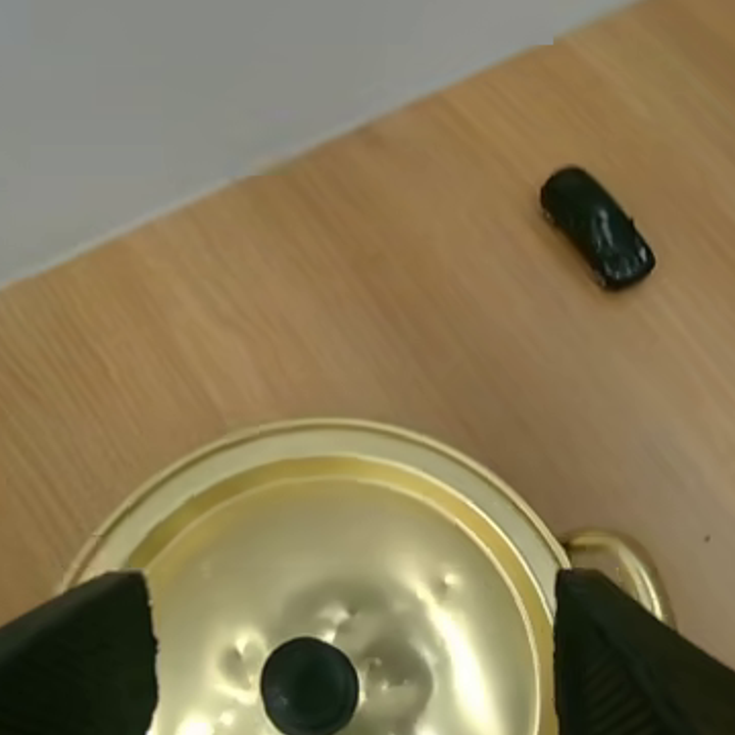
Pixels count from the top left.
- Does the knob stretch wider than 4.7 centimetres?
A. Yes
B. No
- B
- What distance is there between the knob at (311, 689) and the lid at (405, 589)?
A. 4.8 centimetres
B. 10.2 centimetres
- A
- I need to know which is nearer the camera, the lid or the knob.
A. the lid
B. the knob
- B
